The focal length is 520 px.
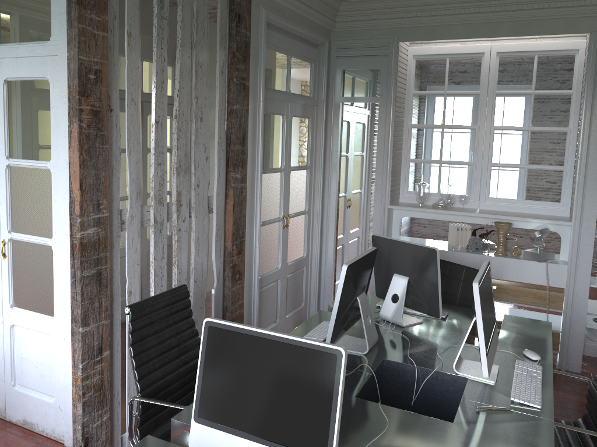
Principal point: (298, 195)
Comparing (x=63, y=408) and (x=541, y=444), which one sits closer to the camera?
(x=541, y=444)

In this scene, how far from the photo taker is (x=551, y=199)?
444cm

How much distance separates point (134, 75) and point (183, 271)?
1.20 meters

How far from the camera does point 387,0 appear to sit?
173 inches

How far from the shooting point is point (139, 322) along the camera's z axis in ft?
7.66

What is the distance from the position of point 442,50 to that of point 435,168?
1.07m

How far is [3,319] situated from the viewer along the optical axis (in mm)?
3100

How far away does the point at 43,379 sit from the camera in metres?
3.00

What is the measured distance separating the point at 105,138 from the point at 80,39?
1.49 ft

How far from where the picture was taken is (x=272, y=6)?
12.4ft

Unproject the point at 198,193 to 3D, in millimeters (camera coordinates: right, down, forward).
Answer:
(-625, -7, 3229)

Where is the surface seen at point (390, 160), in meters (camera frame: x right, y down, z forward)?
(0.83, -0.31, 4.66)

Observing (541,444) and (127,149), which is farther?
(127,149)

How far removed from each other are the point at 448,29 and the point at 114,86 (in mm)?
2951

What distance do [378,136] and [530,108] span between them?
1.32 meters

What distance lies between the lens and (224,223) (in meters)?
3.55

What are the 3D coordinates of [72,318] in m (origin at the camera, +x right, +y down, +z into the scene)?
(-1.07, 0.58, 2.44)

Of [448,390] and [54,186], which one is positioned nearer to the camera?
[448,390]

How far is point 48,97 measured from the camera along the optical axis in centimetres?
279

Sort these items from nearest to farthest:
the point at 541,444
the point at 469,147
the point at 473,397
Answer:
the point at 541,444 → the point at 473,397 → the point at 469,147

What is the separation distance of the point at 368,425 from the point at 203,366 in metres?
0.72

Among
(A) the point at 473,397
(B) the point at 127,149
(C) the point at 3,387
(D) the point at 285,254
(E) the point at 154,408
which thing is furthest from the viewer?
(D) the point at 285,254

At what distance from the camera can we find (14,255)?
9.93 ft
